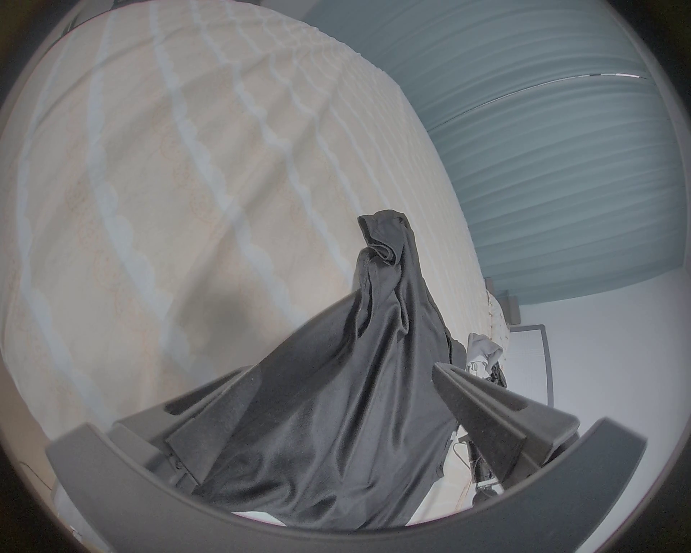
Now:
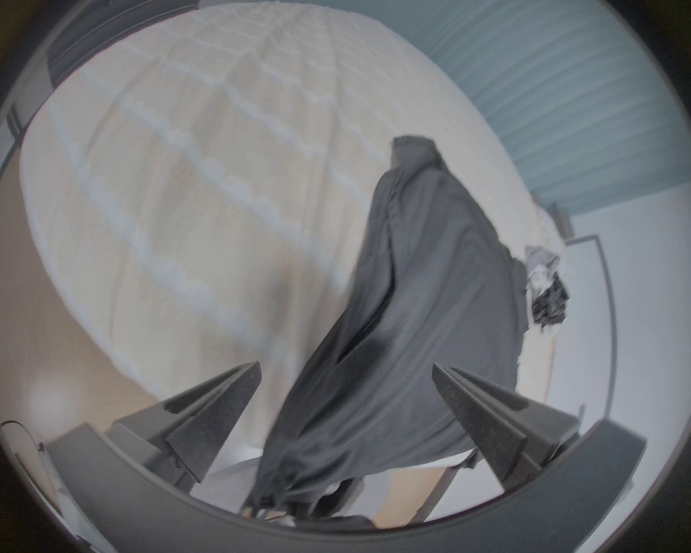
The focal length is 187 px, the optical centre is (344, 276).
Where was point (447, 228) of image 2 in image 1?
[379, 326]
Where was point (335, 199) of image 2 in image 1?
[230, 277]
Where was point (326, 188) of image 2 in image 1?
[224, 260]
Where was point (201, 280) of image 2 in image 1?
[62, 334]
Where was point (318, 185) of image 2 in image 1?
[215, 253]
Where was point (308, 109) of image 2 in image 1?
[254, 149]
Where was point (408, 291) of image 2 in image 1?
[302, 403]
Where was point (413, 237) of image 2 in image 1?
[329, 337]
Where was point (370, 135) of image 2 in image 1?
[319, 199]
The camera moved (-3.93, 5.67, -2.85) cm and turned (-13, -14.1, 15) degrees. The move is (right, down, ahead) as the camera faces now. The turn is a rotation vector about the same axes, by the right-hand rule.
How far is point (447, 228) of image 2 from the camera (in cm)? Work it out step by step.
In image 1: (379, 326)
Lens distortion: too large to triangulate
Estimated depth ~ 23.0 cm
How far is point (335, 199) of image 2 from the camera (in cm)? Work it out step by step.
In image 1: (230, 277)
Lens distortion: too large to triangulate
Estimated depth ~ 15.6 cm
